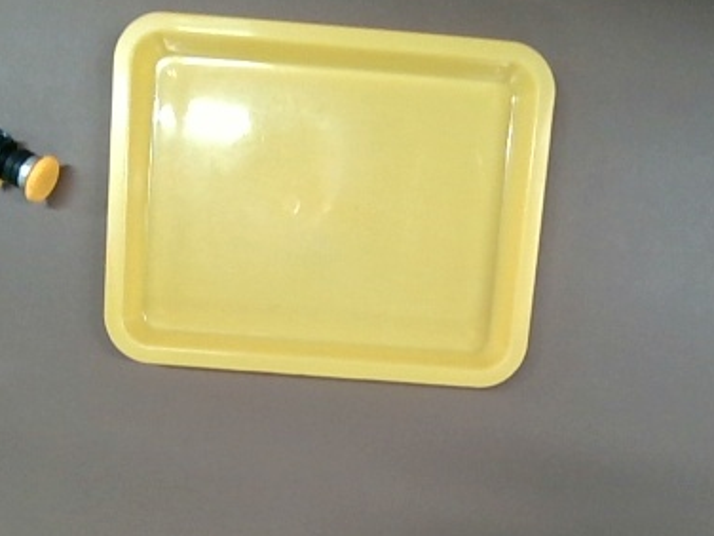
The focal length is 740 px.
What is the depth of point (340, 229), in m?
0.594
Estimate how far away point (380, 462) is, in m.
0.621
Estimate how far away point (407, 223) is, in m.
0.594
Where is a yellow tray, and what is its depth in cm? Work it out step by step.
Pixel: (331, 198)
Opposite edges: (109, 184), (542, 219)
Size in the image = sqrt((542 - 109)^2 + (219 - 184)^2) = 434 px
Actual size: about 33.9 cm
Distance from the camera = focal length * actual size / size in the image = 740 * 33.9 / 434 = 57.8 cm
